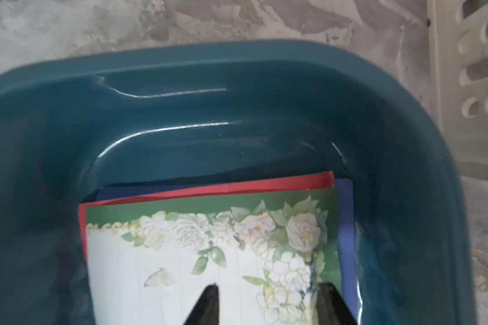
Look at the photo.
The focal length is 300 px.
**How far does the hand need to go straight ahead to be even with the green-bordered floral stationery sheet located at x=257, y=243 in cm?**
4 cm

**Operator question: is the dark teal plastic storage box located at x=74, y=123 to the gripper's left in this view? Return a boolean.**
true

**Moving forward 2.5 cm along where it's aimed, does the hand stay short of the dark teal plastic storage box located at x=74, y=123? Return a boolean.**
true

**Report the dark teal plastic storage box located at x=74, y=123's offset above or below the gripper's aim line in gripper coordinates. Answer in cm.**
3 cm up

